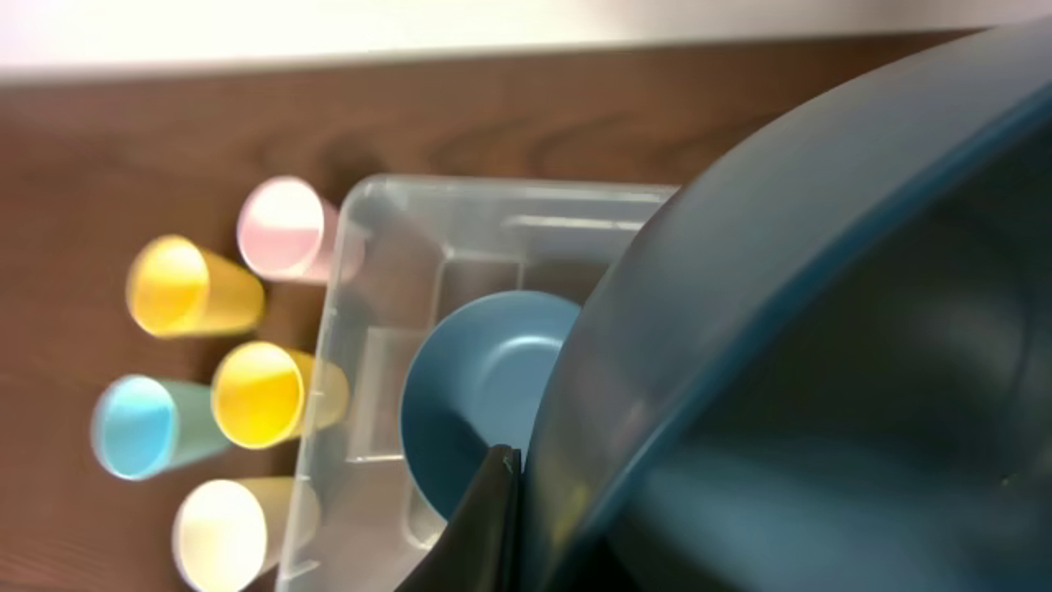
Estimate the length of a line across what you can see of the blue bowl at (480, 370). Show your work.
Real size ≈ 15.1 cm
Edges: (432, 506), (512, 291)
Apparent size = √((512 − 432)² + (506 − 291)²) = 229 px
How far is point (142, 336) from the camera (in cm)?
54.4
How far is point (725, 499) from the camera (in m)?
0.13
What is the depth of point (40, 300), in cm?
59.1
